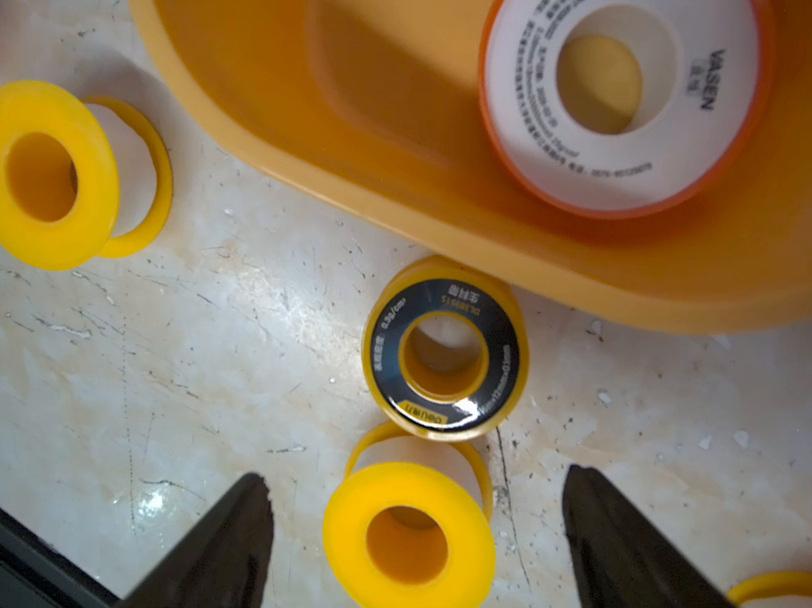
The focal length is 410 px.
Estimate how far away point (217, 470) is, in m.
0.17
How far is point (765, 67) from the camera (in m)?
0.10
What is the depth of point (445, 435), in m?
0.14
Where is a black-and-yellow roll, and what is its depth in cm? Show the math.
Position in the image: (442, 403)
Opposite edges: (368, 321), (524, 384)
Size in the image = √((524 - 368)² + (384 - 321)²) = 168 px
Real size ≈ 5.5 cm
Distance = focal length · real size / size in the image = 410 · 5.5 / 168 = 13.4 cm
